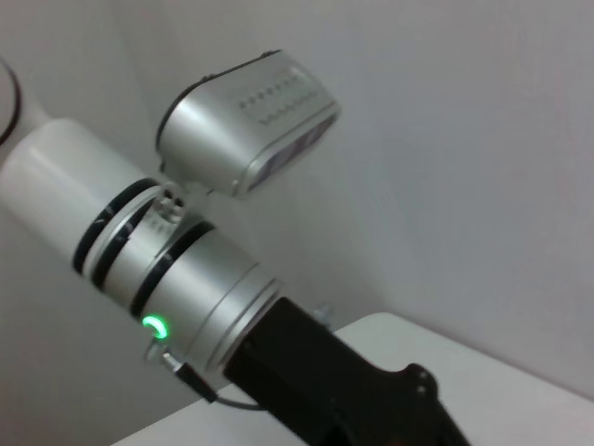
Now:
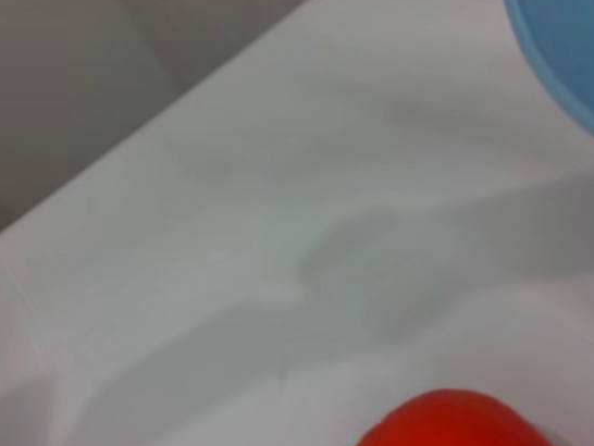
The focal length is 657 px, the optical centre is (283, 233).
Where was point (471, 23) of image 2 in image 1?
[470, 389]
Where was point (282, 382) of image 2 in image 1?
out of view
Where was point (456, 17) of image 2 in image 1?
[460, 381]
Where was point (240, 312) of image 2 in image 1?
out of view
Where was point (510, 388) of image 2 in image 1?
out of view
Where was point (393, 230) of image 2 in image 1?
out of view
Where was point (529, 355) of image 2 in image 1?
out of view
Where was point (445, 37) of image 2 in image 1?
[449, 395]
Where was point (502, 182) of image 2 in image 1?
out of view
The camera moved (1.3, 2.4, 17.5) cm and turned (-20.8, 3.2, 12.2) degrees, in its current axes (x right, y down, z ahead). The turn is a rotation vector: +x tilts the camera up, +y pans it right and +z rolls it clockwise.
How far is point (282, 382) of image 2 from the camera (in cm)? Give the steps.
Match in image 1: out of view, so can't triangulate
Depth ≈ 30.7 cm
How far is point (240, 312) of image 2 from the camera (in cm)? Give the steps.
Match in image 1: out of view, so can't triangulate
Depth ≈ 34.6 cm
